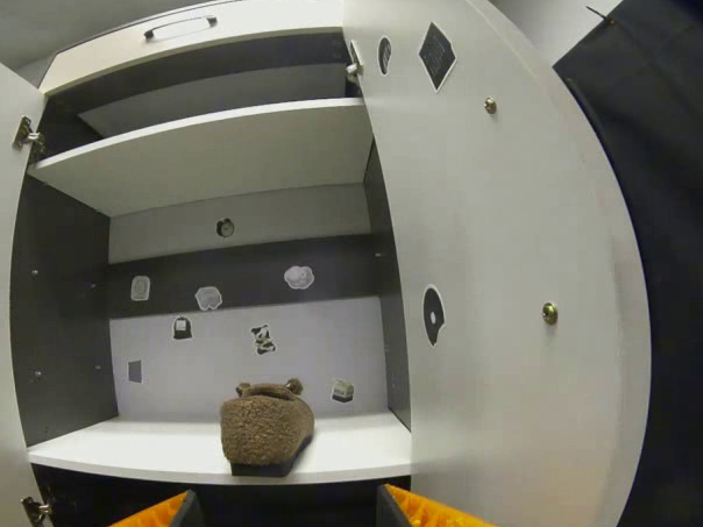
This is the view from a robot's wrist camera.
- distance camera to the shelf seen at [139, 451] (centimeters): 34.9
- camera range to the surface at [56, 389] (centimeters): 38.3
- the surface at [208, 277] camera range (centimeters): 64.0
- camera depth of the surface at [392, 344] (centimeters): 57.4
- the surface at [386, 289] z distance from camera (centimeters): 59.3
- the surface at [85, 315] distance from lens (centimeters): 50.4
